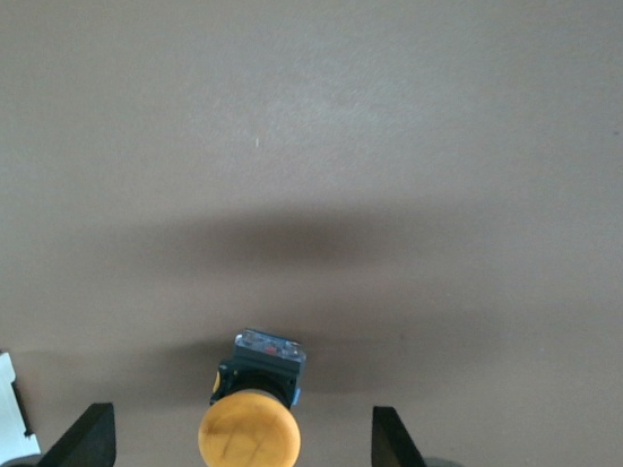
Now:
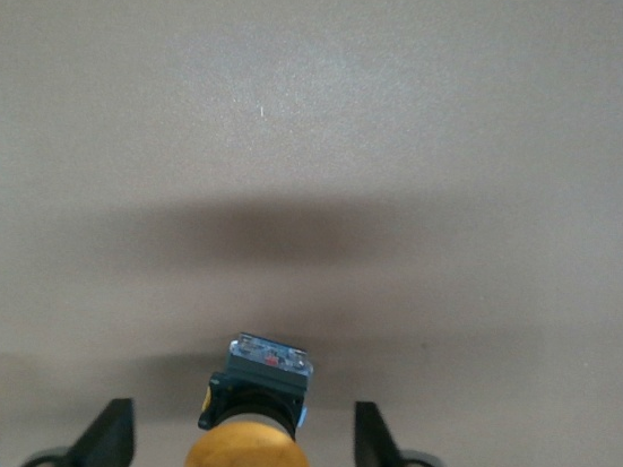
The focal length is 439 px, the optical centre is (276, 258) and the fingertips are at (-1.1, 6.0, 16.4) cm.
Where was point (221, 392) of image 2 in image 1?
[228, 376]
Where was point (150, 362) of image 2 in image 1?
[169, 354]
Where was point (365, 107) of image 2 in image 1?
[343, 137]
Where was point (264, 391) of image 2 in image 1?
[263, 374]
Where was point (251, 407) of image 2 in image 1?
[252, 384]
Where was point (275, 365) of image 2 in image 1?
[273, 354]
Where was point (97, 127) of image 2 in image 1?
[121, 159]
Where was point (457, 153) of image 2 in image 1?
[421, 172]
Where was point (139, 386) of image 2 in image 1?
[160, 374]
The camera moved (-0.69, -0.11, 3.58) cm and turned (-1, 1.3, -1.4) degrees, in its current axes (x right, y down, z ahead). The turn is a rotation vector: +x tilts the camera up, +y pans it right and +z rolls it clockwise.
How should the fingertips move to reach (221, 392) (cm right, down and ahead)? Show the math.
Match in image 1: (228, 376)
Lens distortion: small
Without the rotation = (228, 376) rotated by (1, -1.3, 1.4) degrees = (215, 367)
Shift in y = 367 - 392 = -25 px
Pixels from centre = 367 - 258 = 109 px
Depth = (focal length × move down - pixels from centre × move ahead) / shift = (439 × (-0.11) - 109 × 3.58) / (-25) = (-48.29 - 390.22) / (-25) = -438.51 / (-25) = 17.5 cm
Right of the camera = (x - centre x) × depth / focal length = (221 - 276) × 17.5 / 439 = -2.2 cm
Down from the camera = (y - centre y) × depth / focal length = (392 - 258) × 17.5 / 439 = 5.3 cm
From the fingertips = (right, down, depth) - fingertips = (-2.2, 5.3, 17.5) - (-1.1, 6.0, 16.4) = (-1.1, -0.7, 1.1) cm
Is that point where the fingertips would close? maybe
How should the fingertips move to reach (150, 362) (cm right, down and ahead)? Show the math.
Match in image 1: (169, 354)
Lens distortion: small
Without the rotation = (169, 354) rotated by (1, -1.3, 1.4) degrees = (157, 344)
Shift in y = 344 - 362 = -18 px
Pixels from centre = 344 - 258 = 86 px
Depth = (focal length × move down - pixels from centre × move ahead) / shift = (439 × (-0.11) - 86 × 3.58) / (-18) = (-48.29 - 307.88) / (-18) = -356.17 / (-18) = 19.8 cm
Right of the camera = (x - centre x) × depth / focal length = (150 - 276) × 19.8 / 439 = -5.7 cm
Down from the camera = (y - centre y) × depth / focal length = (362 - 258) × 19.8 / 439 = 4.7 cm
From the fingertips = (right, down, depth) - fingertips = (-5.7, 4.7, 19.8) - (-1.1, 6.0, 16.4) = (-4.6, -1.3, 3.4) cm
Is that point where the fingertips would close? no
